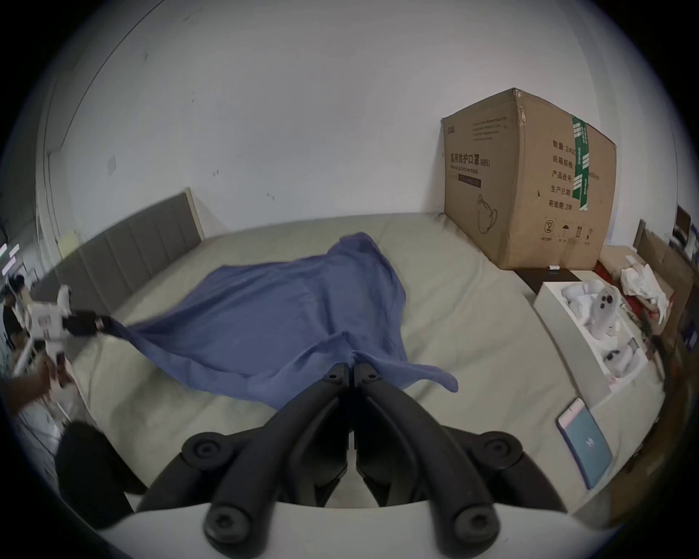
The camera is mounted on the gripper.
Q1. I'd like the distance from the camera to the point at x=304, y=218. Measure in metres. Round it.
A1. Maybe 1.09 m.

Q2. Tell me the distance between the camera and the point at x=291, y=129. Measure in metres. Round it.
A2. 0.83 m from the camera.

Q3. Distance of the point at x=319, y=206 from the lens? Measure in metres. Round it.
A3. It's about 1.05 m away.

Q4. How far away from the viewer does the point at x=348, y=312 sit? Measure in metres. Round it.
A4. The point at x=348, y=312 sits about 0.35 m away.

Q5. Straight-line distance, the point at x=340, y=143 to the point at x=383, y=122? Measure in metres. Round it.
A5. 0.24 m or so.

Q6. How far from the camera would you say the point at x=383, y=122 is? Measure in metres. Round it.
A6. About 0.79 m.

